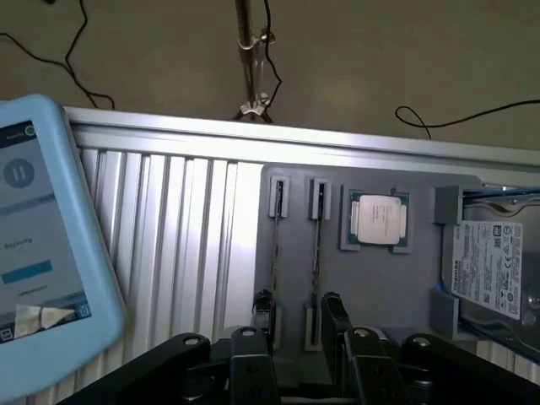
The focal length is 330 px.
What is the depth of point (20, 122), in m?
0.26
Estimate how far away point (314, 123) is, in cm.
114.1
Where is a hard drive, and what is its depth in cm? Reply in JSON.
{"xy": [498, 267], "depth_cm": 22.6}
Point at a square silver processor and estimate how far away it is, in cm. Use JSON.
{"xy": [376, 218], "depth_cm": 28.8}
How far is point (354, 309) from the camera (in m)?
0.30
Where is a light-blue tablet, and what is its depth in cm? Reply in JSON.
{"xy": [41, 245], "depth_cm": 26.2}
